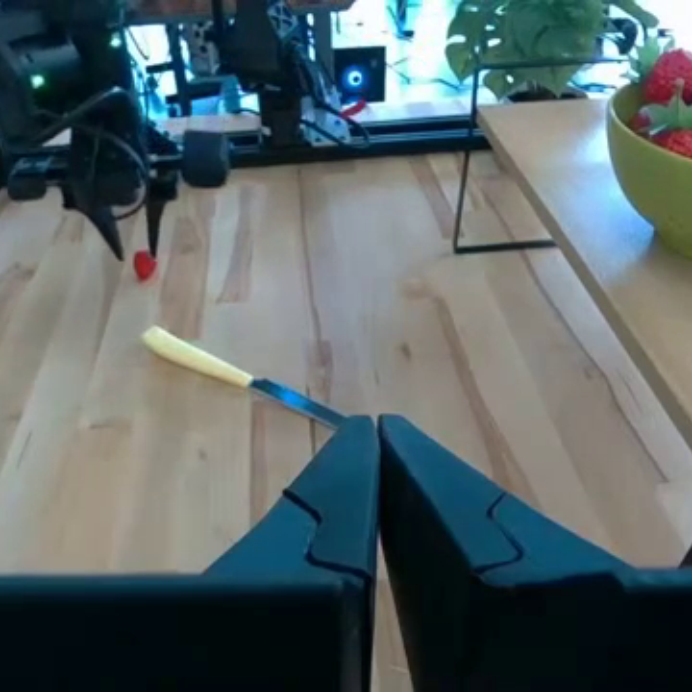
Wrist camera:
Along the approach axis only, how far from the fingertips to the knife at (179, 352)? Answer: Estimated 380 millimetres.
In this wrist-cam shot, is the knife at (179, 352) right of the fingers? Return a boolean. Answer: false
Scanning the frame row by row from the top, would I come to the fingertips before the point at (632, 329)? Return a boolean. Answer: False.
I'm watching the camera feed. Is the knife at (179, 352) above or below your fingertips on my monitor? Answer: The knife at (179, 352) appears above the fingertips in the photo.
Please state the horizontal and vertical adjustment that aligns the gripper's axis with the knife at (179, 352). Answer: Move the gripper 131 millimetres left and 131 millimetres down.
